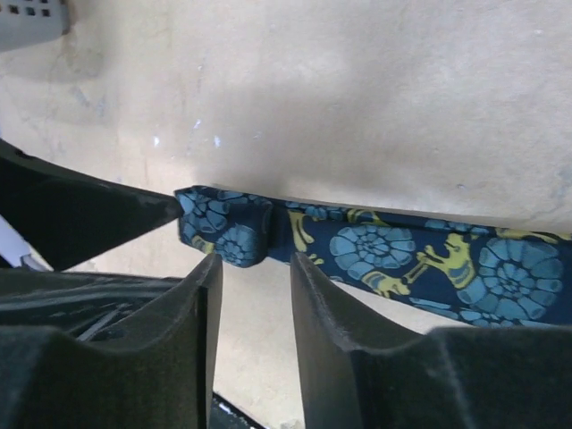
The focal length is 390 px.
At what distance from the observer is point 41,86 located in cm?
40.9

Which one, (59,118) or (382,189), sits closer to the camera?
(382,189)

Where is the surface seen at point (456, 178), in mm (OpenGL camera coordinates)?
(72, 15, -170)

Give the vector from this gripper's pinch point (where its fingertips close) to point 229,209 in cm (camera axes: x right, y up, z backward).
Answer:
(-2.1, 2.0, -6.9)

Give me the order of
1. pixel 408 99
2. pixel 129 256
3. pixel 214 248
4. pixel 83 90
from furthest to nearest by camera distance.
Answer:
pixel 129 256
pixel 83 90
pixel 214 248
pixel 408 99

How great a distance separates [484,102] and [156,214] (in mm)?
160

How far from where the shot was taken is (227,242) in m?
0.219

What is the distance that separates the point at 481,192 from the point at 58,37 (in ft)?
1.219

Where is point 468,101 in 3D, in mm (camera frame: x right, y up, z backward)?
(72, 45, -159)

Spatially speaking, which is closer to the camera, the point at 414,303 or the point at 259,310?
the point at 414,303

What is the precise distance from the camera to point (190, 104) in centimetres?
26.2

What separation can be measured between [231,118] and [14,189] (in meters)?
0.126

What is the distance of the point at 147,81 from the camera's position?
0.285 metres

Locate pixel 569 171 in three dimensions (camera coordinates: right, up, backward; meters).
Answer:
(0.102, 0.016, -0.145)

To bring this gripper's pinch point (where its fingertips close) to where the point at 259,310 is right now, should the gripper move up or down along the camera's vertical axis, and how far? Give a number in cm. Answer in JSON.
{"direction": "down", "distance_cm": 5.1}

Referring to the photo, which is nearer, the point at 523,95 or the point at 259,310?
the point at 523,95

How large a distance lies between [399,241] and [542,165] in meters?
0.062

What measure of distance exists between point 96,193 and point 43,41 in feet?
0.766

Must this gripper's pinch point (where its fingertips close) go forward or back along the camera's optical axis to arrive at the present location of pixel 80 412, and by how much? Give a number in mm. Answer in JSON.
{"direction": "back", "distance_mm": 99}

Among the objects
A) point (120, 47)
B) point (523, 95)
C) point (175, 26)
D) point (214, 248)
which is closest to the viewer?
point (523, 95)

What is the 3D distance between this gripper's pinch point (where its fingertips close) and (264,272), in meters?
0.116

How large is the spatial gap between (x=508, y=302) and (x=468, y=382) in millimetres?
137

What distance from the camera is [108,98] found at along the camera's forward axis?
328 mm

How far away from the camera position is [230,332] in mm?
307

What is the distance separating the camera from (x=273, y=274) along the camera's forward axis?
10.13 inches

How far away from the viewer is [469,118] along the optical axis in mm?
160

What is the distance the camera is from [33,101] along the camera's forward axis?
1.427 ft
